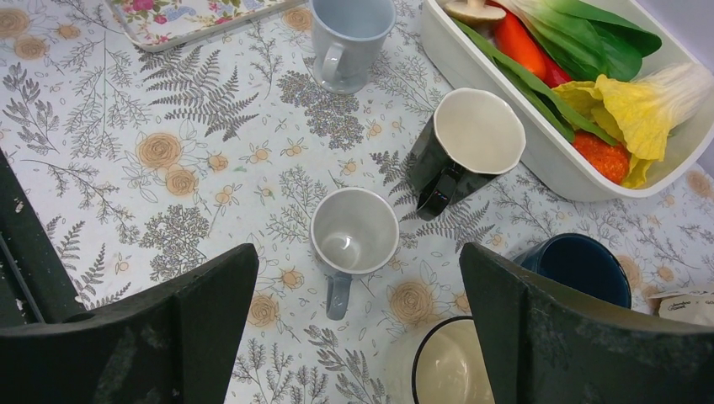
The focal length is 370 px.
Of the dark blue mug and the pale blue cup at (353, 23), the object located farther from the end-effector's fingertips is the pale blue cup.
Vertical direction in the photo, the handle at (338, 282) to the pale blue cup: up.
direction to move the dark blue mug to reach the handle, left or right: left
